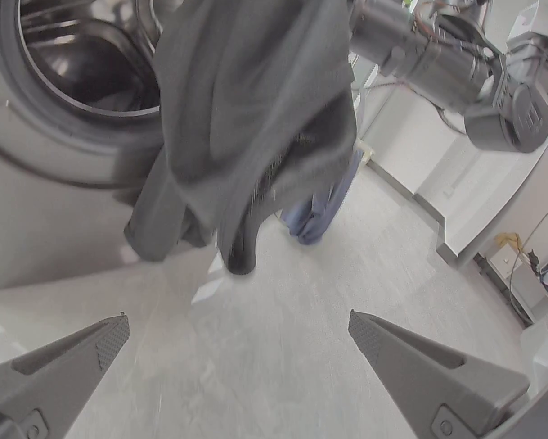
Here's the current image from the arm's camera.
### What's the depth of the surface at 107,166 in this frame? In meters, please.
Somewhere near 0.261 meters.

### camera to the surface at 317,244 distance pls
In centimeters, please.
Around 87.2 centimeters.

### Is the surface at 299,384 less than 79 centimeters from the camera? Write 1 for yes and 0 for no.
1

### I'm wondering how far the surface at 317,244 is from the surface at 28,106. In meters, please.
0.864 meters

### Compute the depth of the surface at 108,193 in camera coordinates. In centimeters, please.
That's 28.1 centimeters.

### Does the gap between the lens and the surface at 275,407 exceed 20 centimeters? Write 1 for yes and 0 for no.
1

